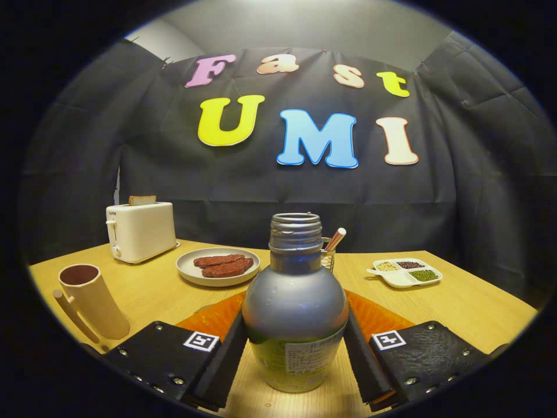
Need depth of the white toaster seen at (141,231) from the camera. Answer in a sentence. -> The camera sees the white toaster seen at (141,231) at a depth of 38.9 centimetres.
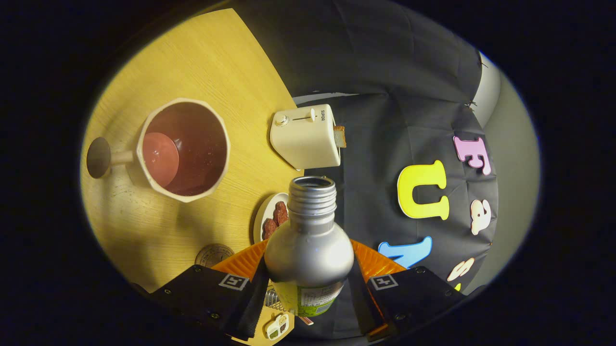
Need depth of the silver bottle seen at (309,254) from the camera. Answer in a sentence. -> The camera sees the silver bottle seen at (309,254) at a depth of 8.5 centimetres.
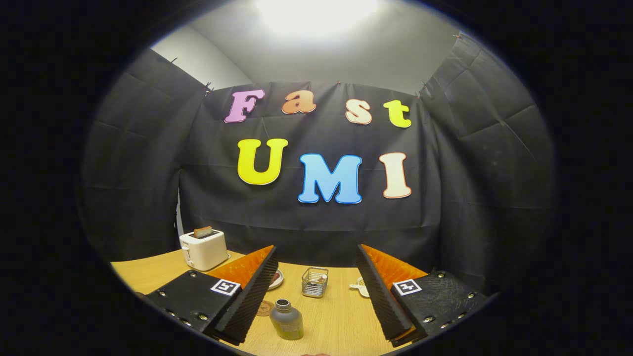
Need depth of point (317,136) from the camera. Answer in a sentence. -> The camera sees point (317,136) at a depth of 86.9 centimetres.
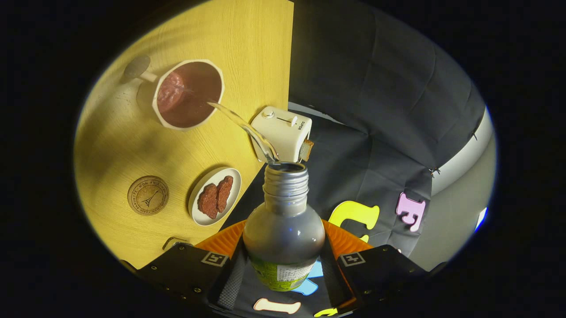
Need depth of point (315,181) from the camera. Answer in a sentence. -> The camera sees point (315,181) at a depth of 71.8 centimetres.
